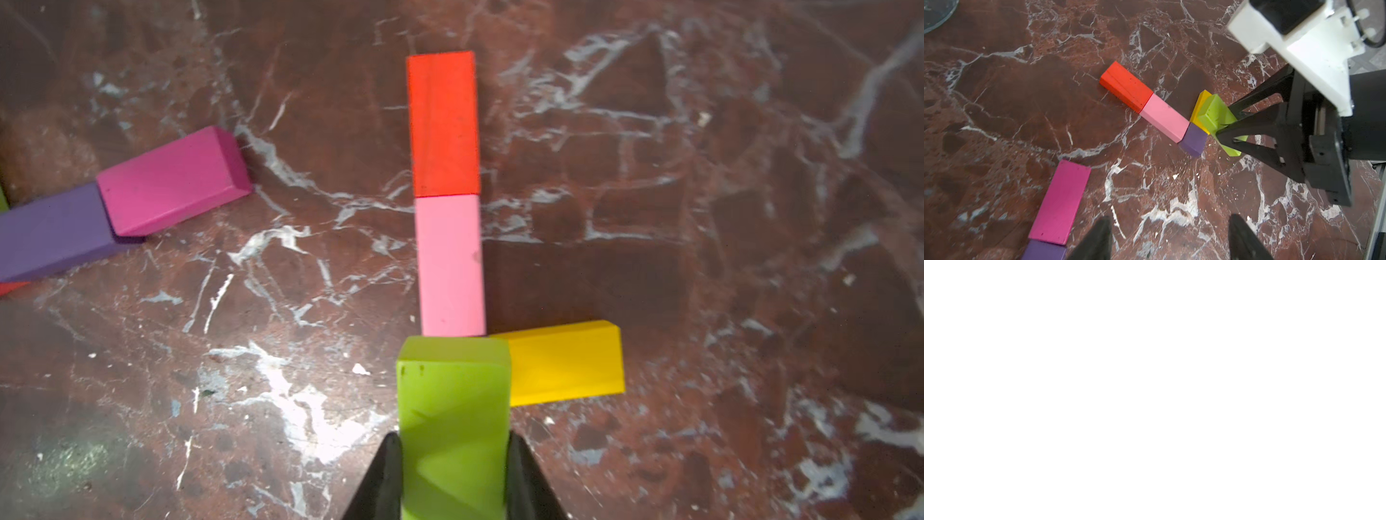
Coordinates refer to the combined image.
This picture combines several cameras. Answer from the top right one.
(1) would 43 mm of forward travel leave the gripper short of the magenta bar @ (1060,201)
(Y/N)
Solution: Y
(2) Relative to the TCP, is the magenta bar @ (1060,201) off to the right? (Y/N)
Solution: N
